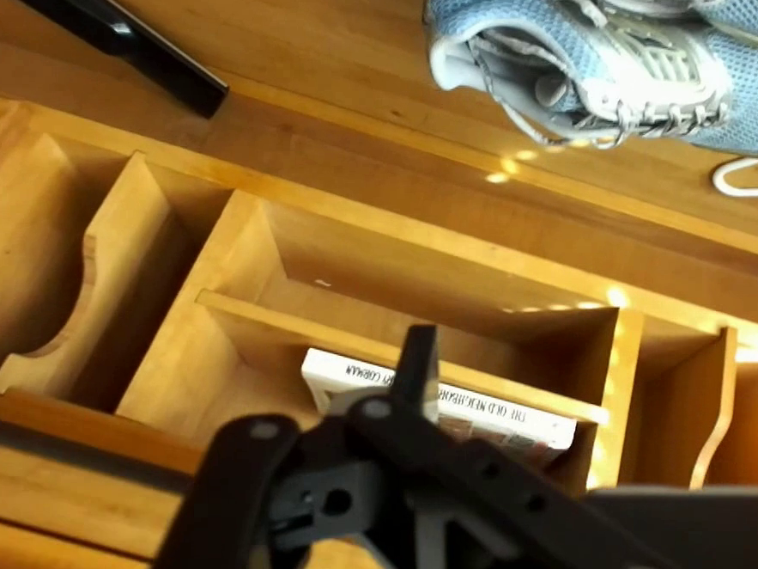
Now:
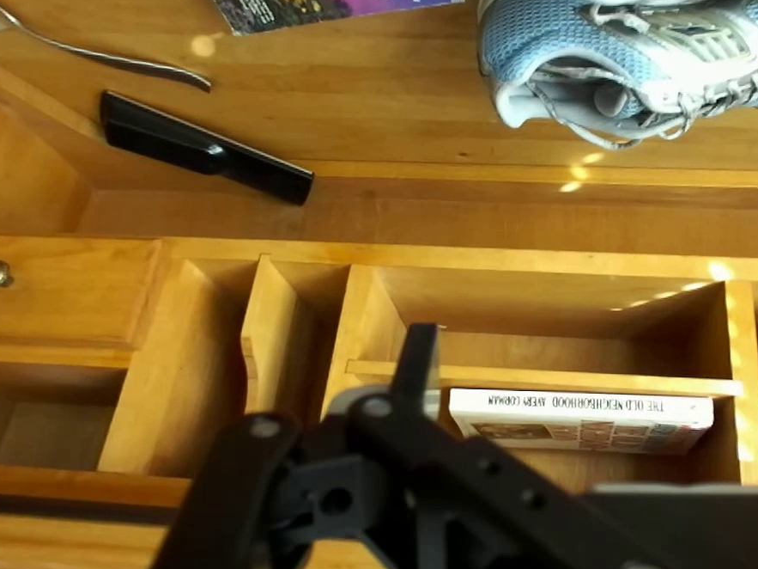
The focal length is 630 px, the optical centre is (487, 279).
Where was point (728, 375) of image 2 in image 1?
[598, 401]
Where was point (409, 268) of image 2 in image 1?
[299, 210]
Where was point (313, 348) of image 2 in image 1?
[177, 272]
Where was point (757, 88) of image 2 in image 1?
[698, 121]
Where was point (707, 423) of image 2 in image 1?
[565, 444]
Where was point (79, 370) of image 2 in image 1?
out of view
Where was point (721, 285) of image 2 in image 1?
[615, 311]
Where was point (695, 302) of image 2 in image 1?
[586, 322]
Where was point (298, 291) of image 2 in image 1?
[172, 205]
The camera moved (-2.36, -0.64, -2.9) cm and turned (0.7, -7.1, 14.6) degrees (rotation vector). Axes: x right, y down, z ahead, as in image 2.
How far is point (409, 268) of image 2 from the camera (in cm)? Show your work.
Match in image 1: (299, 210)
Lens distortion: small
Without the rotation = (299, 210) rotated by (-0.7, 7.1, -14.6) degrees = (371, 258)
Shift in x = 371 - 409 = -38 px
Pixels from centre = 371 - 487 = -116 px
Depth = (focal length × move right - pixels from centre × move ahead) / shift = (630 × (-2.36) - (-116) × (-2.9)) / (-38) = (-1486.8 - 336.4) / (-38) = -1823.2 / (-38) = 48.0 cm
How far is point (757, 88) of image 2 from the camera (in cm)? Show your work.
Match in image 1: (698, 121)
Lens distortion: small
Without the rotation = (698, 121) rotated by (-0.7, 7.1, -14.6) degrees = (738, 62)
Shift in y = 62 - 88 = -26 px
Pixels from centre = 62 - 279 = -217 px
Depth = (focal length × move down - pixels from centre × move ahead) / shift = (630 × (-0.64) - (-217) × (-2.9)) / (-26) = (-403.2 - 629.3) / (-26) = -1032.5 / (-26) = 39.7 cm
